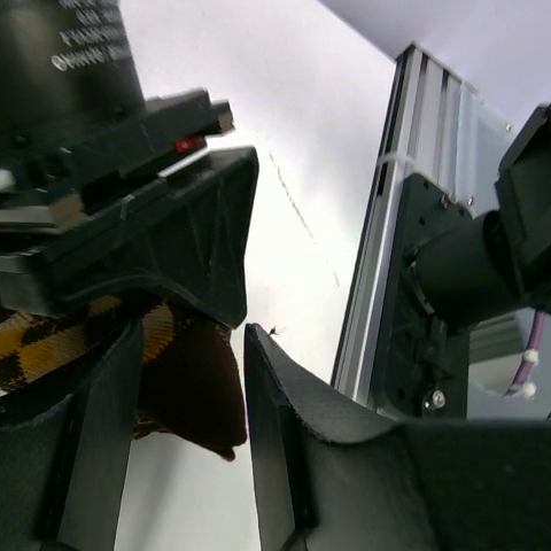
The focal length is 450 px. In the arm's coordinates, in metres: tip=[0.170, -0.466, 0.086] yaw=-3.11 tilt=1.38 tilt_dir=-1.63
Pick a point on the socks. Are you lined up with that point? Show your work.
Socks: pixel (189, 385)
Where the gripper would land if it went straight down: (167, 352)
Error right in the image ≈ 0.010 m
Error up in the image ≈ -0.012 m
Image right, in the arm's axes = (cos(yaw), sin(yaw)) = (cos(-3.11), sin(-3.11)) = (-1.000, -0.032)
Image up, in the arm's axes = (-sin(yaw), cos(yaw)) = (0.032, -1.000)
Move = error right · image right + error up · image up = 0.010 · (-1.000, -0.032) + (-0.012) · (0.032, -1.000) = (-0.010, 0.012) m
New position = tip + move = (0.170, -0.466) + (-0.010, 0.012) = (0.160, -0.454) m
Length of the move = √((-0.010)² + 0.012²) = 0.016 m
Lined up (within 0.02 m)? 0.016 < 0.02, so yes
